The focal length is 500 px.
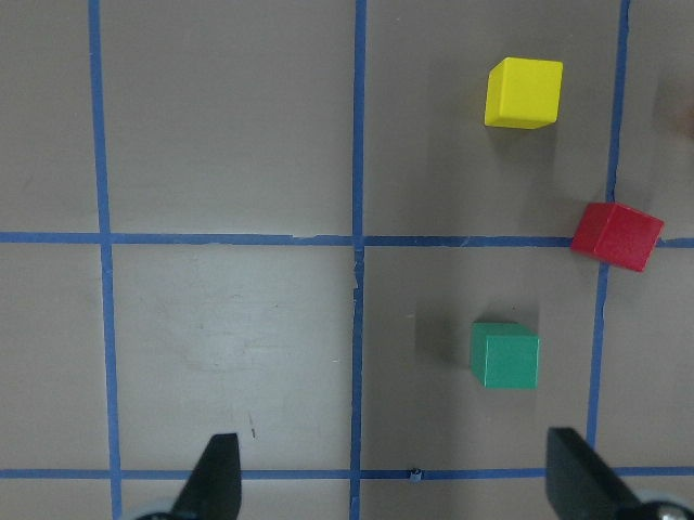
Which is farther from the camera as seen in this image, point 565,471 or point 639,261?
point 639,261

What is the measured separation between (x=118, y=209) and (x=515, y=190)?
38.0 cm

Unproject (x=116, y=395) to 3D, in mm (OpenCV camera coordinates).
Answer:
(-234, 136, 498)

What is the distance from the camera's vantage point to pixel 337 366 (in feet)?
1.642

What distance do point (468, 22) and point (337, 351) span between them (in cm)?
33.6

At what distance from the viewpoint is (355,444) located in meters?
0.511

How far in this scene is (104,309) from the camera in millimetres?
487

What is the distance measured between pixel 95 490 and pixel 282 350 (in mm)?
241

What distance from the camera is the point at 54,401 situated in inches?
19.57

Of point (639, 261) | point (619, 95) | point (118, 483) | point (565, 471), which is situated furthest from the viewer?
point (118, 483)

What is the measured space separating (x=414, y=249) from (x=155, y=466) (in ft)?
1.120

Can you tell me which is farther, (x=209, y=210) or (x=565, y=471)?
(x=209, y=210)

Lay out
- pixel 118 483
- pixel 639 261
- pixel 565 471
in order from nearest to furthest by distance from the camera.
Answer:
pixel 565 471
pixel 639 261
pixel 118 483

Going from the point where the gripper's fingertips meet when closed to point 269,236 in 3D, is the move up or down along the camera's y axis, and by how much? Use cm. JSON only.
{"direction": "up", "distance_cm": 8.0}

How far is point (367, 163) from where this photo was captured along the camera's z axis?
1.564 ft

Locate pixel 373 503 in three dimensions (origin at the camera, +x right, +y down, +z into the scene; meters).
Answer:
(0.023, 0.253, 0.519)

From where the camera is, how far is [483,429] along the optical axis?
0.512 meters

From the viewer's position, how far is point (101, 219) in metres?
0.476

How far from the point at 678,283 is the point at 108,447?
0.595 meters

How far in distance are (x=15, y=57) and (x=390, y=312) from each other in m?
0.422

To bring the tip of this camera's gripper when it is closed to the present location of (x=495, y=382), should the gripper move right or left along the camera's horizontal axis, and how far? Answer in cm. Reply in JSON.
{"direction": "right", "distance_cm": 11.9}

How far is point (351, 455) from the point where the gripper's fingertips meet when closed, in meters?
0.380

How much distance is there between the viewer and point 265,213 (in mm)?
480

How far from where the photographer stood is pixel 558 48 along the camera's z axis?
46.8 cm

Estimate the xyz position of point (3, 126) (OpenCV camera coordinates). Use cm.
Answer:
(-32.3, -12.4, 46.3)

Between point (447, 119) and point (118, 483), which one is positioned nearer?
point (447, 119)

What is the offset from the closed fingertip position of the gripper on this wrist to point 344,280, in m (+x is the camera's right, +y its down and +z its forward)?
(-0.019, -0.038, 0.330)
